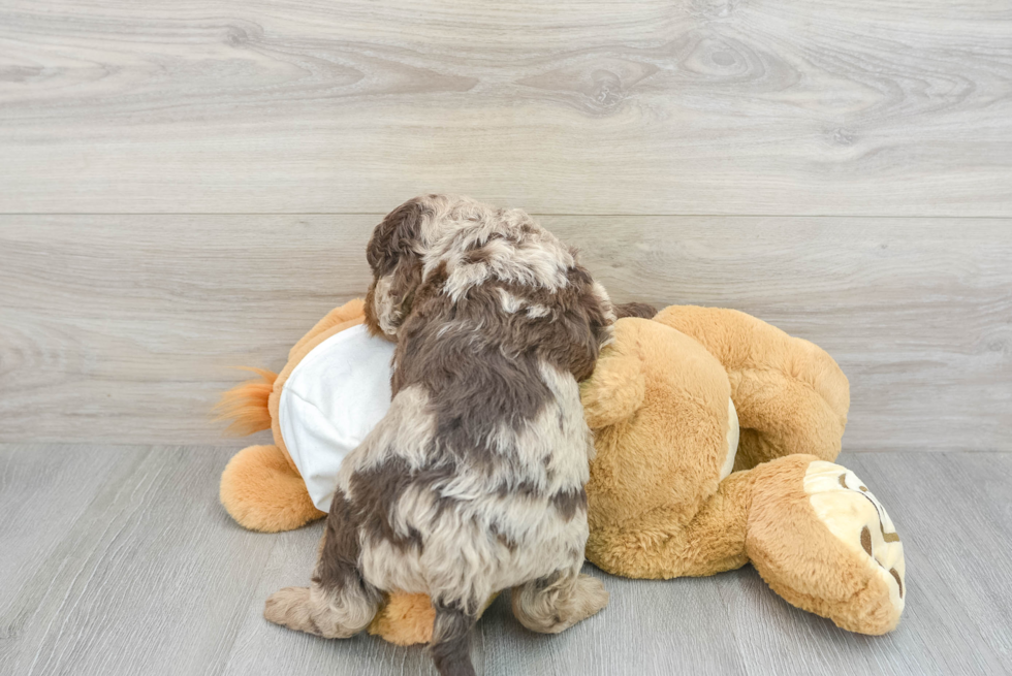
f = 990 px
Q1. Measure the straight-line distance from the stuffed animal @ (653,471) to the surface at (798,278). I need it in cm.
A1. 22.5 cm

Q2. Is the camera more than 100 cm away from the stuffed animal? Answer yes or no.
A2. No

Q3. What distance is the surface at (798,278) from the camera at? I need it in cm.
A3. 77.6 cm

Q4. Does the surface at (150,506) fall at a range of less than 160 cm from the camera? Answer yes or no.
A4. Yes

